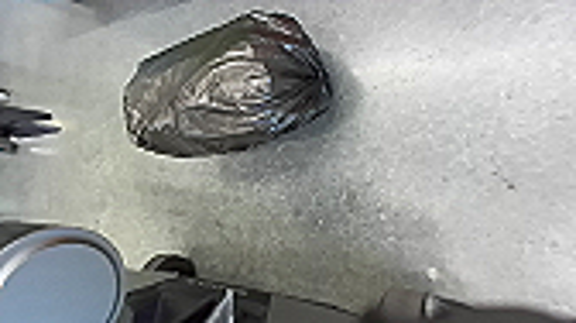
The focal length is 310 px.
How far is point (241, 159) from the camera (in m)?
0.733
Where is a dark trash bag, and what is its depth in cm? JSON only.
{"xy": [228, 91], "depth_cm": 46.2}
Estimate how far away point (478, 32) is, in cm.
48.0
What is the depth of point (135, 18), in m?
1.023
